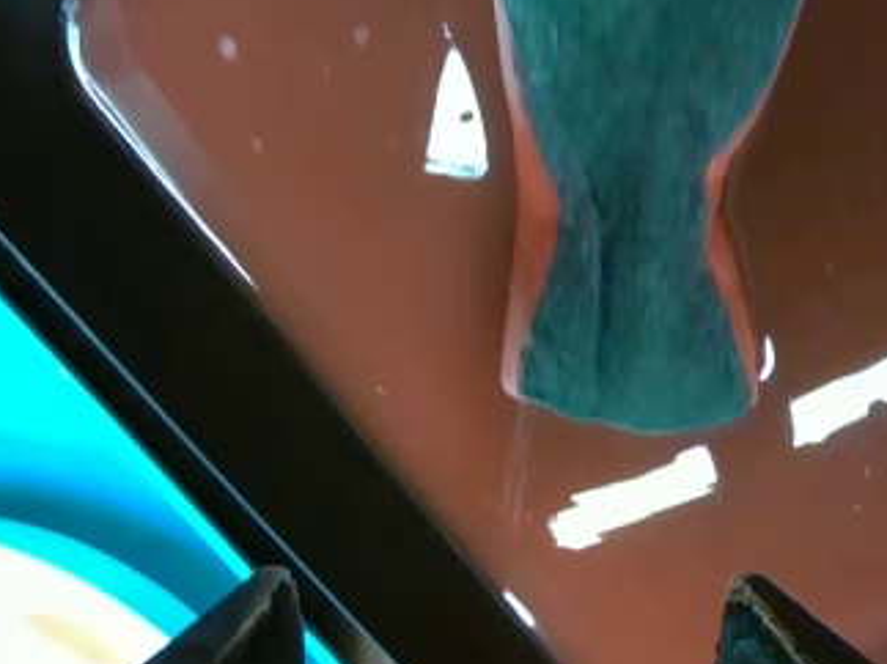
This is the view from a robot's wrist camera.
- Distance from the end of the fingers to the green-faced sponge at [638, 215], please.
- 82 millimetres away.
